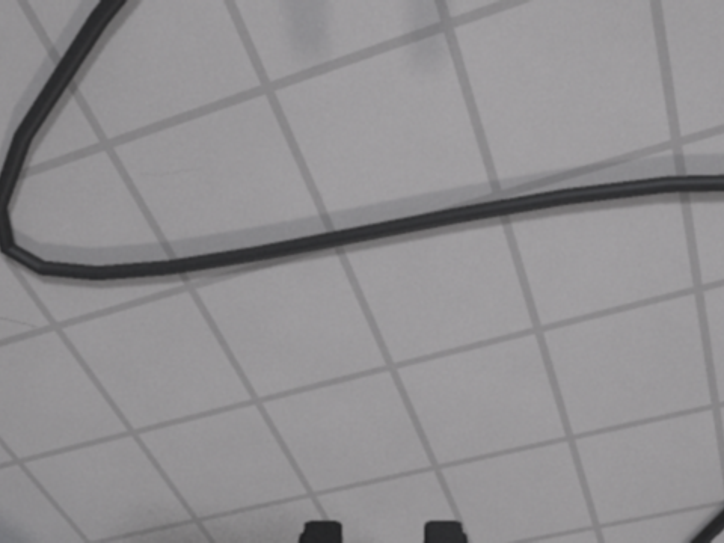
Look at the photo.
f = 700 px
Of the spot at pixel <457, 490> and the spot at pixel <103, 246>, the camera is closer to the spot at pixel <103, 246>.
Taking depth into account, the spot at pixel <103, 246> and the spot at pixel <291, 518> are 9.2 cm apart.
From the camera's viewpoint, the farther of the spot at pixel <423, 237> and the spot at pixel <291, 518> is the spot at pixel <291, 518>.
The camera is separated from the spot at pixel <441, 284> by 15.1 cm.
